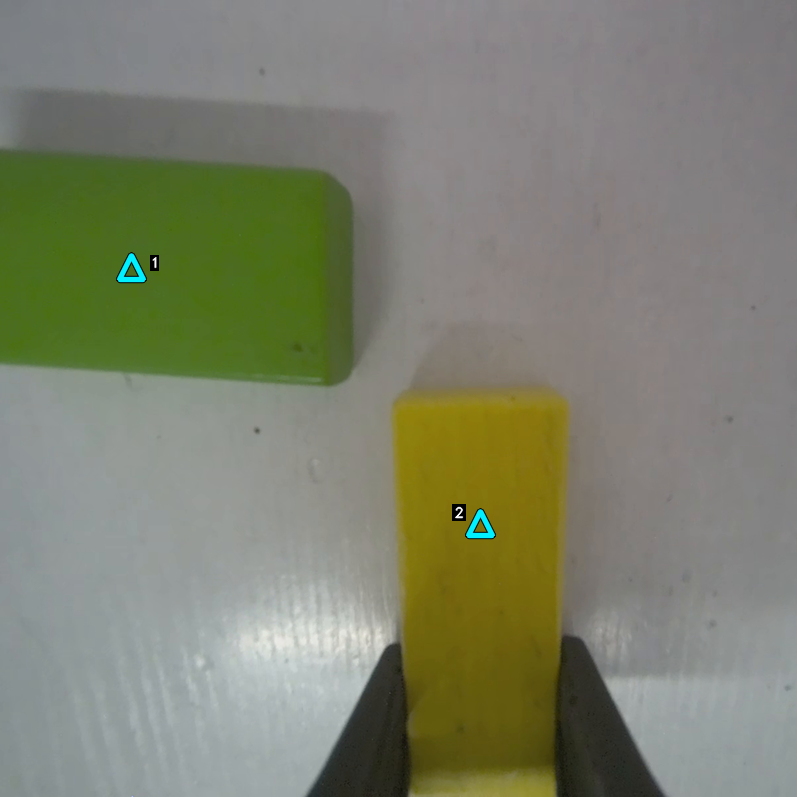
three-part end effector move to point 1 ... left by 0.05 metres, then up by 0.08 metres, then forward by 0.01 metres
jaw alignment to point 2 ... right by 0.00 metres, then up by 0.04 metres
